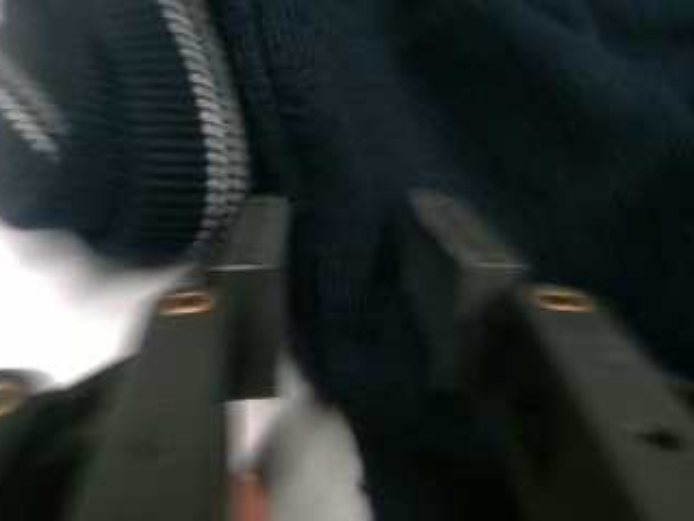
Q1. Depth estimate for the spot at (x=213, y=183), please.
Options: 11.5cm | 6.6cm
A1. 11.5cm

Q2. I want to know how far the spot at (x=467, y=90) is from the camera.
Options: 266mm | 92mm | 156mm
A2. 156mm

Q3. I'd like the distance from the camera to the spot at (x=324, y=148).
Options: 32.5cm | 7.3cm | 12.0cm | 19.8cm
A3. 12.0cm

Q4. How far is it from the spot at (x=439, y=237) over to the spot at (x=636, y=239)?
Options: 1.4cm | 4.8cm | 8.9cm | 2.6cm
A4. 8.9cm

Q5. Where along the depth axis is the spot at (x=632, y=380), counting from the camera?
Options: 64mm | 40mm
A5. 64mm

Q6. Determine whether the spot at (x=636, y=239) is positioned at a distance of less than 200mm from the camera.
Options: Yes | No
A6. Yes

